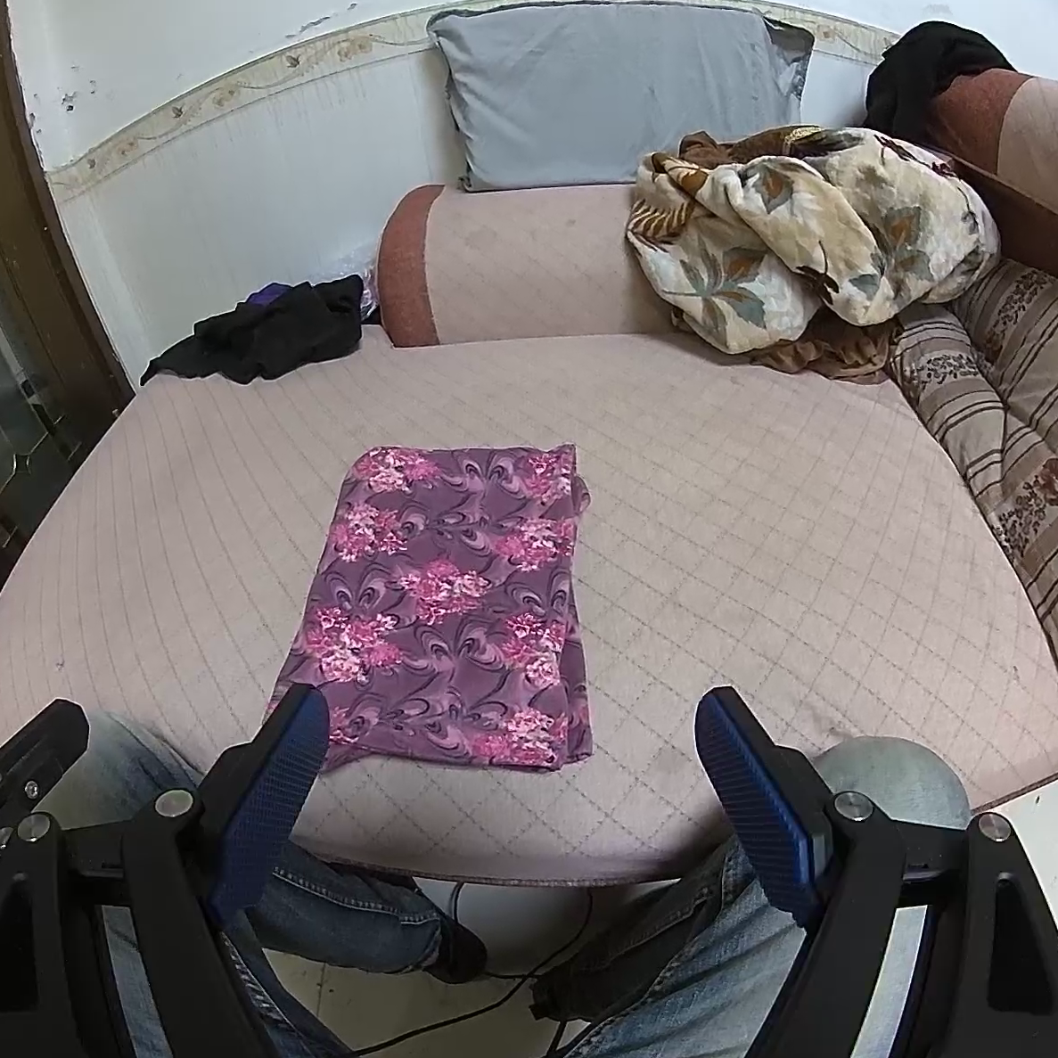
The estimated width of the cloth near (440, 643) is 206 millimeters.
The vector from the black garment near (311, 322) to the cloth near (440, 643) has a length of 604 millimeters.
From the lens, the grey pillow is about 661 millimeters away.
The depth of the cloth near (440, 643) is 381 millimeters.
